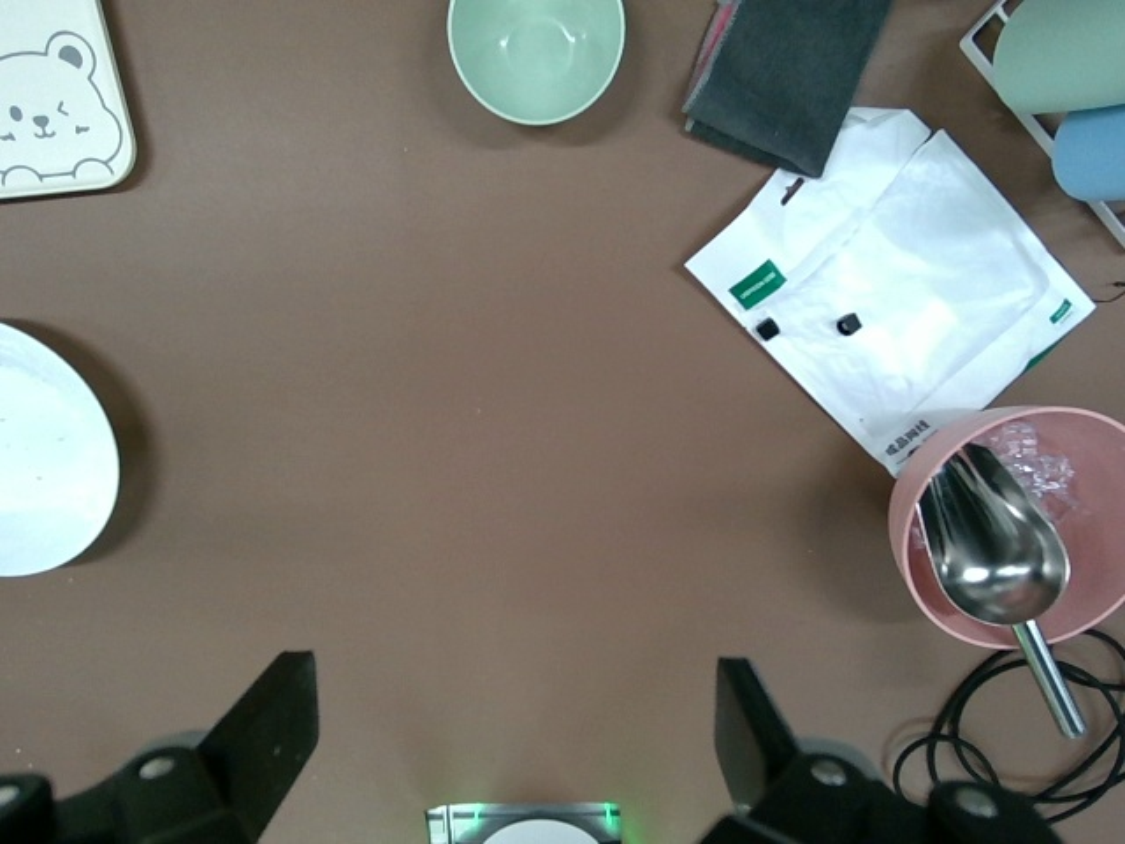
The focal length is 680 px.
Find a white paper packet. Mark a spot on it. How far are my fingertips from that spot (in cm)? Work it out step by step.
Where the fingertips would meet: at (522, 672), depth ≈ 16.4 cm
White paper packet: at (904, 241), depth ≈ 53.7 cm
Ahead = object depth - fingertip depth = 53.7 - 16.4 = 37.3 cm
Right of the fingertips ≈ 27.8 cm
Down from the fingertips ≈ -20.5 cm
Straight-line distance = sqrt(ahead^2 + right^2 + down^2) = sqrt(37.3^2 + 27.8^2 + (-20.5)^2) = 50.8 cm
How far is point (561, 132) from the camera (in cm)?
52.2
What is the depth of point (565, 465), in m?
0.592
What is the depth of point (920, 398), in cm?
56.8
